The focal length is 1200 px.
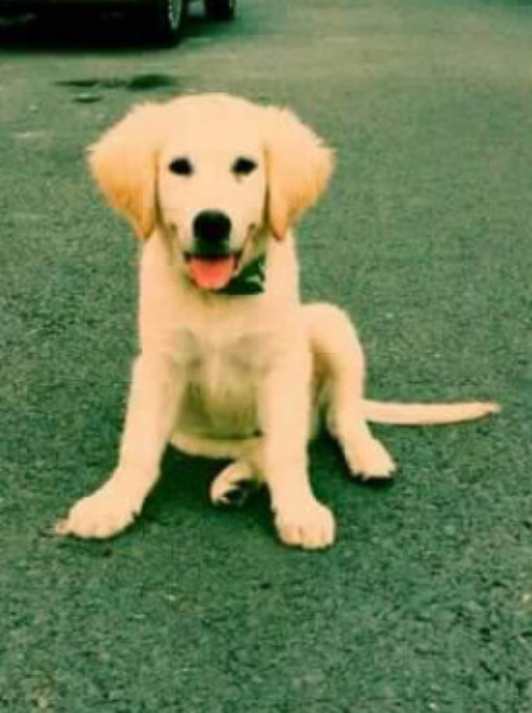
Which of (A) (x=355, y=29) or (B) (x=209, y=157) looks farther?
(A) (x=355, y=29)

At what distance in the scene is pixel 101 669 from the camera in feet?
7.03

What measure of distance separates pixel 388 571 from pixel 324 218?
10.5 feet

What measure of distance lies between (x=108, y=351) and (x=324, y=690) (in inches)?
73.6

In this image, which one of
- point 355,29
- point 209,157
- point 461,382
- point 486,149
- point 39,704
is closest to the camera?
point 39,704

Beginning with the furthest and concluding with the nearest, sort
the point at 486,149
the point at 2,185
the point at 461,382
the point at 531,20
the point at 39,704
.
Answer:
the point at 531,20 → the point at 486,149 → the point at 2,185 → the point at 461,382 → the point at 39,704

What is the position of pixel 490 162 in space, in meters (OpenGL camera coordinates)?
(1.25, 1.08, -6.73)

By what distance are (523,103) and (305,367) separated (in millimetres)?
6420

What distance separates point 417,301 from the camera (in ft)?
14.3

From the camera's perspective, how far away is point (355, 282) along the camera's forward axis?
457cm

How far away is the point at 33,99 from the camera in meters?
8.26

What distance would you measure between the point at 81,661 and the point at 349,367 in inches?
45.8

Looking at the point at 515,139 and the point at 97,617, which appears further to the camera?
the point at 515,139

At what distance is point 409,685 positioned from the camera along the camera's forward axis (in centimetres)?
212

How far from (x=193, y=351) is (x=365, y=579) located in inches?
24.8

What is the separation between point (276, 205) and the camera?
8.65 feet

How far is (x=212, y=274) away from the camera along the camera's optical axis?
2.56 meters

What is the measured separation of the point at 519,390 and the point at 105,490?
141 centimetres

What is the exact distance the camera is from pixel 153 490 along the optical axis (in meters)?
2.84

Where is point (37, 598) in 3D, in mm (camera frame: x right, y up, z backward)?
(-456, -483, -2370)

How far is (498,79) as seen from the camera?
32.1 feet

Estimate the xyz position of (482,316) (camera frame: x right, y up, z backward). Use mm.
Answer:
(753, 137, -4198)

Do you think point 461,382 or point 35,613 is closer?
point 35,613
